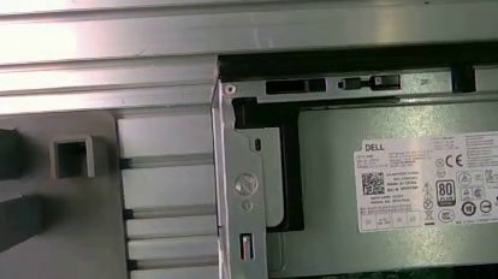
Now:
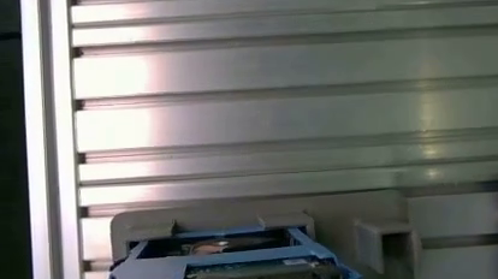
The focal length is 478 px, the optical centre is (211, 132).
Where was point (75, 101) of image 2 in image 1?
out of view
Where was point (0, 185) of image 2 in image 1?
out of view
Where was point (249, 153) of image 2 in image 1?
out of view
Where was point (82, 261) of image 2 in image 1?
out of view
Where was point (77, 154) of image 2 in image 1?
out of view
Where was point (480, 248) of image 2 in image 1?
[191, 167]
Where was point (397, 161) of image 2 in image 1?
[112, 84]
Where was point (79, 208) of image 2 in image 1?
out of view
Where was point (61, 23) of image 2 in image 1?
out of view
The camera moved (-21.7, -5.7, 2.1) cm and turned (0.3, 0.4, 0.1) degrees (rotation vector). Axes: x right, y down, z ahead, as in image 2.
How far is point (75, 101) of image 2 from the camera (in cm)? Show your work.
Same point in image 1: out of view, so can't triangulate
Depth ≈ 34.6 cm
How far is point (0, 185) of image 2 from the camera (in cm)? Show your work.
Same point in image 1: out of view, so can't triangulate
Depth ≈ 110.5 cm
